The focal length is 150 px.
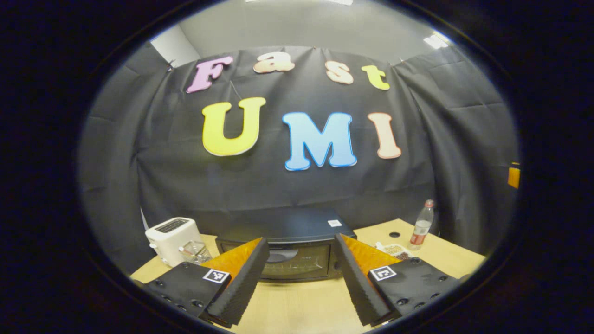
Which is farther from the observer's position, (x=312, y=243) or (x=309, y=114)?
(x=309, y=114)

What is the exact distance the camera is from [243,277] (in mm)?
66

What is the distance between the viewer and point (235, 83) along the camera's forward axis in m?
0.69

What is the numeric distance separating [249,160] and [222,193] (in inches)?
9.15

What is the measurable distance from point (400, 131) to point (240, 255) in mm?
1057

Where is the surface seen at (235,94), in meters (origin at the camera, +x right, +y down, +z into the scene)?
(-0.351, -0.492, 0.690)

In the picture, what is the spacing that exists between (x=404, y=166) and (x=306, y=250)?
2.643ft

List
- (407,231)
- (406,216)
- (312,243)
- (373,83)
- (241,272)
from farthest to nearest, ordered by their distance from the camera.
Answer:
(373,83) > (406,216) > (407,231) > (312,243) > (241,272)

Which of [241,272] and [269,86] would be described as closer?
[241,272]

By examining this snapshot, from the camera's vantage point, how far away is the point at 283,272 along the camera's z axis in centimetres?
31.7

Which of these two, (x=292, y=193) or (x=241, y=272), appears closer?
(x=241, y=272)

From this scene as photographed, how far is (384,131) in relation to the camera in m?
0.76

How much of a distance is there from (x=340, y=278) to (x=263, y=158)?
2.134 ft

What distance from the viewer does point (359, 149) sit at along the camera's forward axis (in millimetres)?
743

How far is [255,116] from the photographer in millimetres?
691

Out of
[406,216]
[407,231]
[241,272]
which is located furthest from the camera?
[406,216]

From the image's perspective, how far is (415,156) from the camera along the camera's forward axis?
750 millimetres

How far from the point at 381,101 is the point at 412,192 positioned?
71.6cm

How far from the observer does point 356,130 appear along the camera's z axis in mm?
754

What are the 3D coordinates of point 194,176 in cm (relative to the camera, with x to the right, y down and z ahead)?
(-53.2, 3.6, 63.8)

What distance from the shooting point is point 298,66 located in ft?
2.43

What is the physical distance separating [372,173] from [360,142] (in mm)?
201

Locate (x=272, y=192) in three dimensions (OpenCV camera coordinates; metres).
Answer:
(-0.117, 0.118, 0.691)
